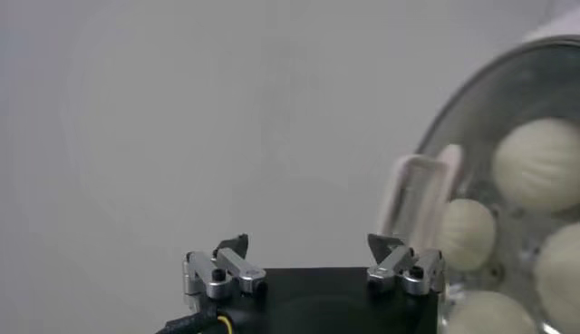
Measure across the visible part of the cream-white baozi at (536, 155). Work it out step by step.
Real span: about 7.3 cm
Edge pixels: (536, 121), (536, 210)
Span in the image = 210 - 121 = 89 px
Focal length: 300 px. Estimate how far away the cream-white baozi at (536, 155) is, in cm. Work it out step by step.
Depth = focal length * real span / span in the image = 300 * 7.3 / 89 = 24.6 cm
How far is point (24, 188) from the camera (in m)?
0.557
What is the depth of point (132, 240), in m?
0.561
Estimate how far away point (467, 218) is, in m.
0.308
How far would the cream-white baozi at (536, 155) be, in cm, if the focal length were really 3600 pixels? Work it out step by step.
Depth = focal length * real span / span in the image = 3600 * 7.3 / 89 = 295.3 cm
